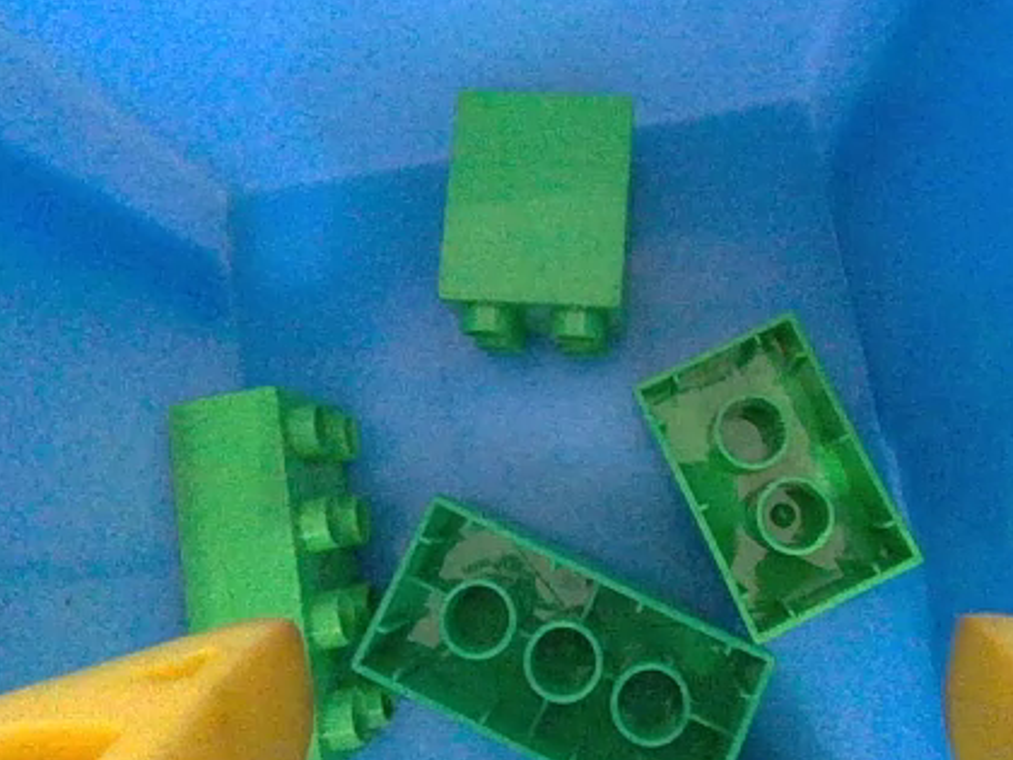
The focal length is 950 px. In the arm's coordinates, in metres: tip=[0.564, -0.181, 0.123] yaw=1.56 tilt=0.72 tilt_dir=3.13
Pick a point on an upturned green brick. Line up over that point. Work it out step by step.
Upturned green brick: pixel (560, 659)
Where the gripper would land: (625, 627)
Error right in the image ~ -0.011 m
Error up in the image ~ -0.005 m
Image right, in the arm's axes = (cos(yaw), sin(yaw)) = (cos(1.56), sin(1.56)) = (0.011, 1.000)
Image up, in the arm's axes = (-sin(yaw), cos(yaw)) = (-1.000, 0.011)
Move = error right * image right + error up * image up = -0.011 * (0.011, 1.000) + (-0.005) * (-1.000, 0.011) = (0.005, -0.011) m
Target = tip + move = (0.564, -0.181) + (0.005, -0.011) = (0.569, -0.192) m
Distance to move = sqrt(0.005**2 + (-0.011)**2) = 0.012 m
Lined up already (within 0.02 m)? 0.012 < 0.02, so yes
